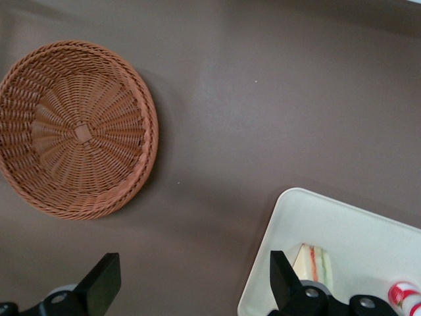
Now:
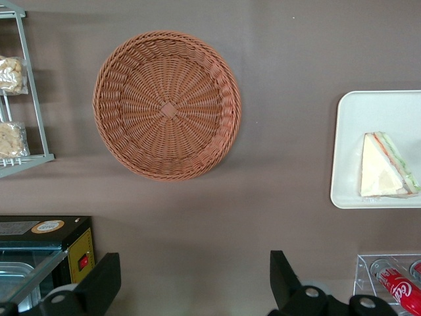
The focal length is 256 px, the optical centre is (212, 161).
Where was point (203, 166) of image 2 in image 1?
[91, 210]
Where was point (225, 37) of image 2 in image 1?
[173, 76]
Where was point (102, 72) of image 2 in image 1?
[15, 65]
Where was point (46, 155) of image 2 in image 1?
out of view
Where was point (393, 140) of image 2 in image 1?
[334, 264]
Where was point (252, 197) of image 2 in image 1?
[146, 269]
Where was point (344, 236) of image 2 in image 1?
out of view
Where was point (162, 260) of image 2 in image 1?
[19, 304]
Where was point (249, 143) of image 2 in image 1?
[162, 204]
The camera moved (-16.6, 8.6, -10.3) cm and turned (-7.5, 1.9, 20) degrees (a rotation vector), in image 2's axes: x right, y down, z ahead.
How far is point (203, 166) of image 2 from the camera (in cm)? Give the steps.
Same point in image 1: (91, 210)
Lens distortion: small
Without the rotation = (91, 210) rotated by (7.5, -1.9, -20) degrees = (102, 216)
Disparity in x = 102 - 203 = -101 px
Pixels from centre = 102 - 212 = -110 px
Depth = (focal length * move right - pixels from centre * move ahead) / disparity = (256 * (-16.6) - (-110) * (-10.3)) / (-101) = (-4249.6 - 1133) / (-101) = -5382.6 / (-101) = 53.3 cm
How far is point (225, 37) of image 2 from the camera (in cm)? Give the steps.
Same point in image 1: (173, 76)
Lens distortion: small
Without the rotation = (173, 76) rotated by (7.5, -1.9, -20) degrees = (128, 58)
Disparity in x = 128 - 225 = -97 px
Pixels from centre = 128 - 212 = -84 px
Depth = (focal length * move right - pixels from centre * move ahead) / disparity = (256 * (-16.6) - (-84) * (-10.3)) / (-97) = (-4249.6 - 865.2) / (-97) = -5114.8 / (-97) = 52.7 cm
